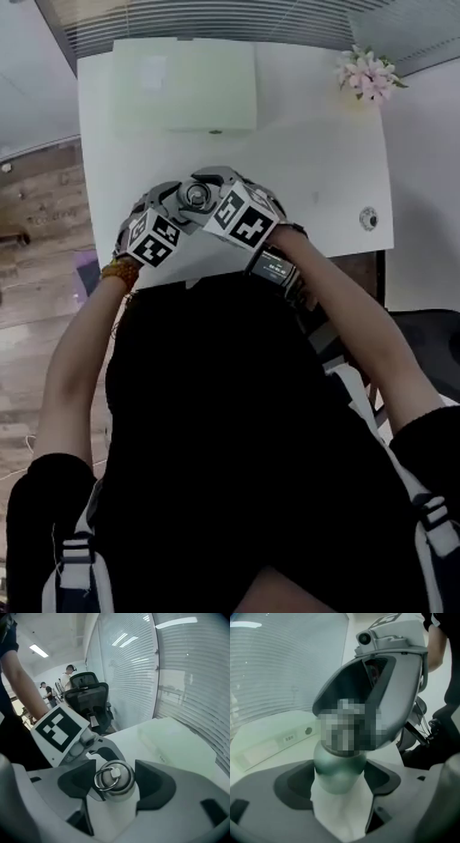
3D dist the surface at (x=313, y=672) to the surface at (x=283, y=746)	0.532 metres
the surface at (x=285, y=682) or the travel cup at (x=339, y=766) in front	The travel cup at (x=339, y=766)
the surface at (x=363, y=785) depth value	0.108 metres
